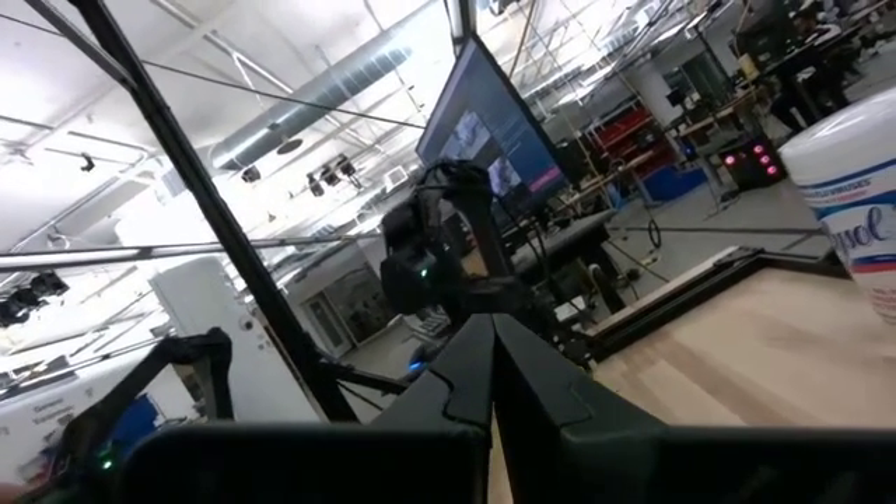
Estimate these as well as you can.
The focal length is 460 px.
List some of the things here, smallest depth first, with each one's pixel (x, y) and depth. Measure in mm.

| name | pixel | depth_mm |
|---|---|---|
| white plastic canister | [843, 165] | 318 |
| computer monitor | [479, 118] | 1239 |
| metal air duct | [350, 76] | 3880 |
| black computer tower | [753, 163] | 4932 |
| blue plastic bin | [665, 184] | 5698 |

